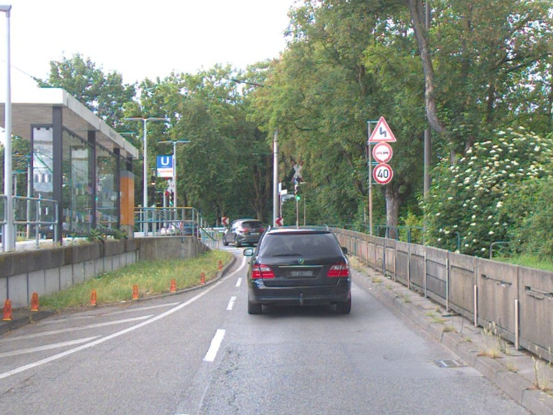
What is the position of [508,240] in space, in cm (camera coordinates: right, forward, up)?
(681, 2633, -93)

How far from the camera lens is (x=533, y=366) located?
8995 mm

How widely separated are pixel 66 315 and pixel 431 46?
16.0 meters

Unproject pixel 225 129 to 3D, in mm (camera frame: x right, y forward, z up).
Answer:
(-4030, 71681, 5884)

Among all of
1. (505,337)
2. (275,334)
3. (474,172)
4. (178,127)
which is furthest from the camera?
(178,127)

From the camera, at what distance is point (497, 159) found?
27.6 metres

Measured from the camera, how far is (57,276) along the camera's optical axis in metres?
18.1

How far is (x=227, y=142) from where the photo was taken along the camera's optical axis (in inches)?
2901

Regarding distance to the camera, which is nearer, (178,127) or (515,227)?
(515,227)

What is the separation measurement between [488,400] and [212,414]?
252 centimetres

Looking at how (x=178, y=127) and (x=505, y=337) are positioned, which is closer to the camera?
(x=505, y=337)

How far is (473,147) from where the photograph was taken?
2785 cm

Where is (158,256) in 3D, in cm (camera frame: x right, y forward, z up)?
(-378, 2934, -150)

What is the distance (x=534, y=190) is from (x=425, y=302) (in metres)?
11.3

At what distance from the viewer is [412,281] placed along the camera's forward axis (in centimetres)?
1847

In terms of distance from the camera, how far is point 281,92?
5122 centimetres

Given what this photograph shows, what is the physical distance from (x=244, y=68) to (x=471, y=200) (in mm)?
52382

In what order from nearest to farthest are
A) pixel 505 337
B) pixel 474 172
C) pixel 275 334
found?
pixel 505 337, pixel 275 334, pixel 474 172

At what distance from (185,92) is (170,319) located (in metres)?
59.5

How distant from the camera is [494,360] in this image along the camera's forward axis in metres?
9.58

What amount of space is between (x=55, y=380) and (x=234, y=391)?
192cm

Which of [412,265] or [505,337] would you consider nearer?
[505,337]

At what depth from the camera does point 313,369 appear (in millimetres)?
9644
